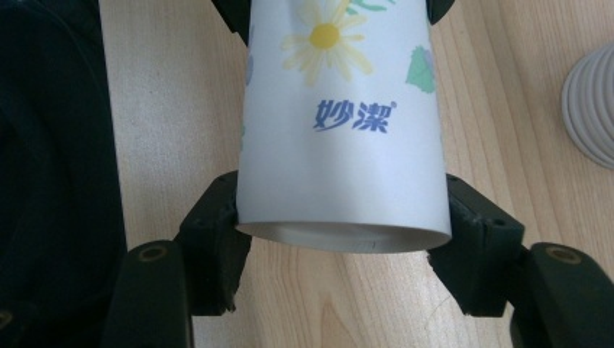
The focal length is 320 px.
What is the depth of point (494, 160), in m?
0.173
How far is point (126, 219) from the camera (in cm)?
17.2
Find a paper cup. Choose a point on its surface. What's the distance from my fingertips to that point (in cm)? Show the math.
Where the fingertips would meet: pixel (331, 192), depth ≈ 11.2 cm
Paper cup: pixel (342, 192), depth ≈ 6.0 cm
Ahead = object depth − fingertip depth = 6.0 − 11.2 = -5.2 cm
Right of the fingertips ≈ -0.2 cm
Down from the fingertips ≈ -0.3 cm
Straight-line distance = √(ahead² + right² + down²) = √((-5.2)² + (-0.2)² + (-0.3)²) = 5.2 cm
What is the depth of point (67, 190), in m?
0.222
